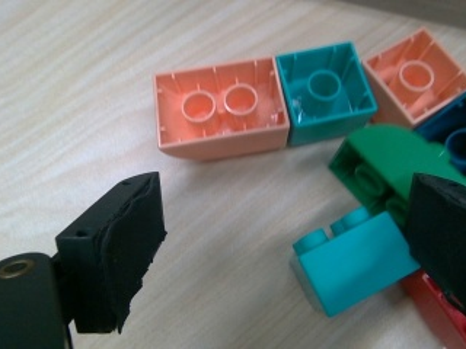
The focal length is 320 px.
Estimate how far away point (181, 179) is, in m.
0.134
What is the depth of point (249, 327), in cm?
11.7
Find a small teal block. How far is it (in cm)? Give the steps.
Pixel: (353, 263)
Edge pixels: (332, 225), (370, 294)
Apparent size = sqrt((370 - 332)**2 + (294 - 225)**2) = 79 px
Real size ~ 2.3 cm
Distance = focal length * real size / apparent size = 320 * 2.3 / 79 = 9.3 cm
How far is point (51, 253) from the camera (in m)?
0.126
